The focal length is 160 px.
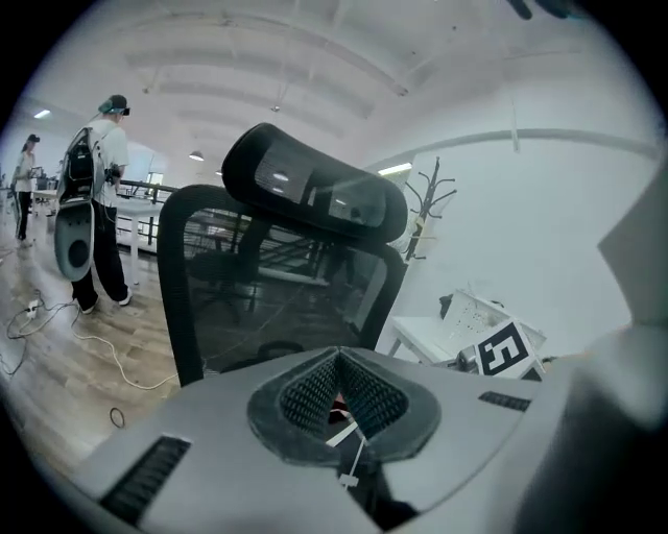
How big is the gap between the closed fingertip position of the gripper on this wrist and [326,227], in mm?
225

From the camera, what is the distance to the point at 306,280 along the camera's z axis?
0.992 ft

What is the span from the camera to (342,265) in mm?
333

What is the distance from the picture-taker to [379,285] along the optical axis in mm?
385

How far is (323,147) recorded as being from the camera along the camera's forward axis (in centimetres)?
430.9

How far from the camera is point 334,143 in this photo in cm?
395.9

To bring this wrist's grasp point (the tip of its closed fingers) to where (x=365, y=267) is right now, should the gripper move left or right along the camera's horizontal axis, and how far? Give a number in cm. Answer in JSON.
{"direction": "right", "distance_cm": 5.8}

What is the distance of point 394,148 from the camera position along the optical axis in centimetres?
170.3

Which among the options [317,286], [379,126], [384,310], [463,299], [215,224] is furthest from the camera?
[379,126]

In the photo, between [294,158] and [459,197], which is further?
[459,197]

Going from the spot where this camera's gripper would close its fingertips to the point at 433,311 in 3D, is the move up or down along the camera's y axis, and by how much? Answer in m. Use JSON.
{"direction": "down", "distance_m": 0.268}

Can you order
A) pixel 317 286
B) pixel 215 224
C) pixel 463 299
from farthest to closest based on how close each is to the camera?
1. pixel 463 299
2. pixel 317 286
3. pixel 215 224

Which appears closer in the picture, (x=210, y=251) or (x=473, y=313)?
(x=210, y=251)

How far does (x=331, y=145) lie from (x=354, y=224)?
5271mm

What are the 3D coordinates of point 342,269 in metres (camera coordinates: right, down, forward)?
(0.012, 0.003, 0.335)

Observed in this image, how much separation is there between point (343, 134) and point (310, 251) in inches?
185.90

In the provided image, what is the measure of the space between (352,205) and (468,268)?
102.6 centimetres

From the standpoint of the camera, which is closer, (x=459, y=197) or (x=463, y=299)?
(x=463, y=299)

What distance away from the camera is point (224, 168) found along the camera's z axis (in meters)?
0.173

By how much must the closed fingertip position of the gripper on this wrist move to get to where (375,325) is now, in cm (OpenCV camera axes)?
(9.1, 9.8, 28.3)

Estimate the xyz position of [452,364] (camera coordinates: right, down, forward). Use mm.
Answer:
(167, 140, 177)

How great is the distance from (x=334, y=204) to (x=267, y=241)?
5.42 inches

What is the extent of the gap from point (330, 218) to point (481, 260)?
106.1 centimetres

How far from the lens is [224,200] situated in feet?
0.690

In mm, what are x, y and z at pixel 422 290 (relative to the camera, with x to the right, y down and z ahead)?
(676, 179, 1165)

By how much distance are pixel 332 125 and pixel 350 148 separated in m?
1.054

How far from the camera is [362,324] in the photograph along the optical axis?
1.266ft
